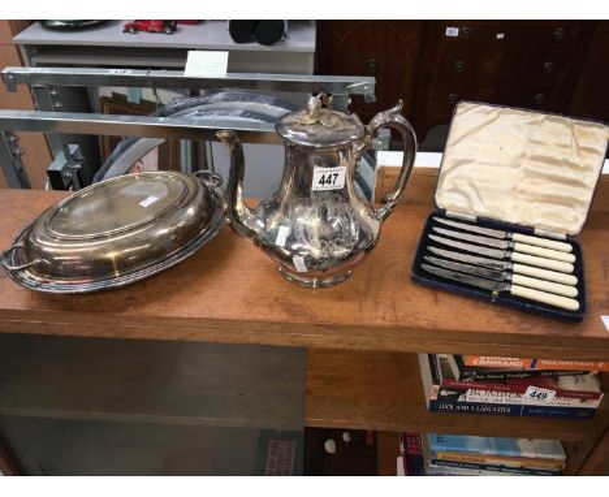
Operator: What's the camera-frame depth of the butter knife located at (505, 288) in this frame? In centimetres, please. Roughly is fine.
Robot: 80 centimetres
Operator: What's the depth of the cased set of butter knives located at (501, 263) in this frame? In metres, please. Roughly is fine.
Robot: 0.82 metres
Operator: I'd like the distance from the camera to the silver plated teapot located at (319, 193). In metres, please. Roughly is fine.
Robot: 0.75 metres
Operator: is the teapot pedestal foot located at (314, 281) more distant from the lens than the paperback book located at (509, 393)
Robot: No
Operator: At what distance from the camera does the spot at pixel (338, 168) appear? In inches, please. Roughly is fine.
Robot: 29 inches
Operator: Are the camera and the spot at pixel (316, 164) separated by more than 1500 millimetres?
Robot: No
